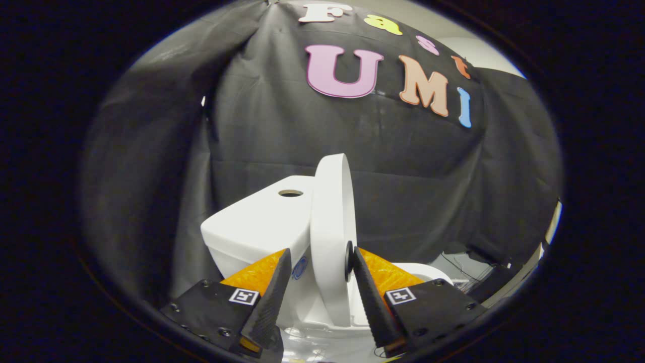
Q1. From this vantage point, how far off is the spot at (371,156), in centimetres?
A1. About 61 centimetres.

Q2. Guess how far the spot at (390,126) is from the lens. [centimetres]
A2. About 57 centimetres.

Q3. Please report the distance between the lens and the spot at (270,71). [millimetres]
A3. About 422 millimetres.

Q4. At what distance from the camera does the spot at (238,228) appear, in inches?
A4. About 6 inches.

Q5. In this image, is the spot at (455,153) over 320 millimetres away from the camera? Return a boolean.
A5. True

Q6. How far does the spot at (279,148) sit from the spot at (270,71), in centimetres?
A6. About 35 centimetres.

